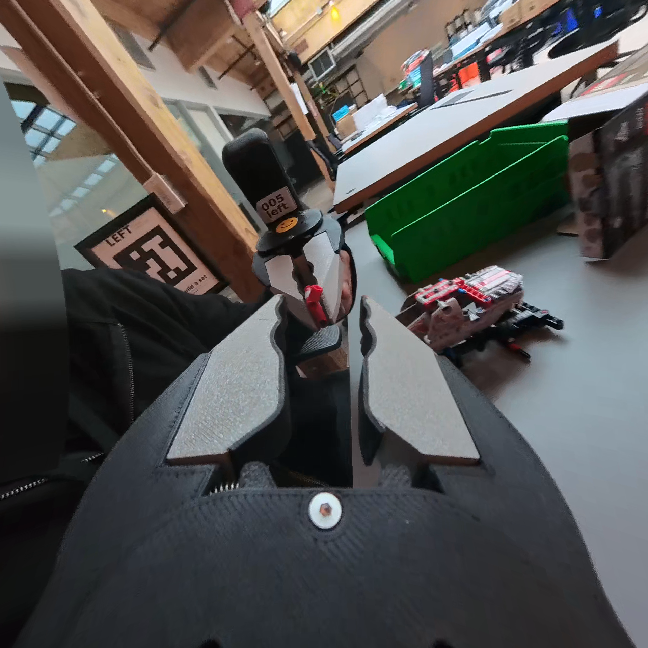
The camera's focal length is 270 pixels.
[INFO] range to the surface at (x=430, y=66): 271.2cm
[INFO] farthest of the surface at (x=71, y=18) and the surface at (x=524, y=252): the surface at (x=71, y=18)
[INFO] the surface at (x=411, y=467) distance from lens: 6.4cm
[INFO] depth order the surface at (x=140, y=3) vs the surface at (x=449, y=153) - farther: the surface at (x=140, y=3)
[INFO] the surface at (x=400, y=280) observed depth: 50.0cm
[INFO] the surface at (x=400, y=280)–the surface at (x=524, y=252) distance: 18.6cm
